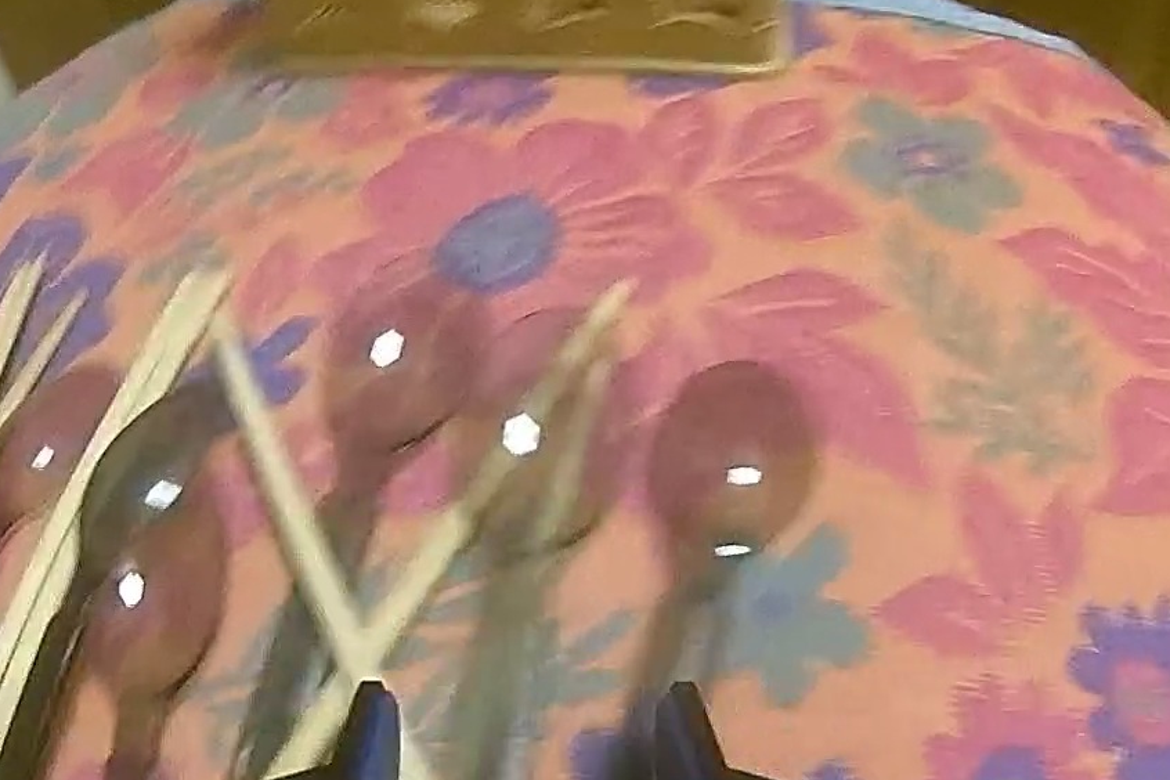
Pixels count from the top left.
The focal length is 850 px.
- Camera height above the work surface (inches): 6
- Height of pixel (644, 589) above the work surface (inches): 0
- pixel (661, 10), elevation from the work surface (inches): 1
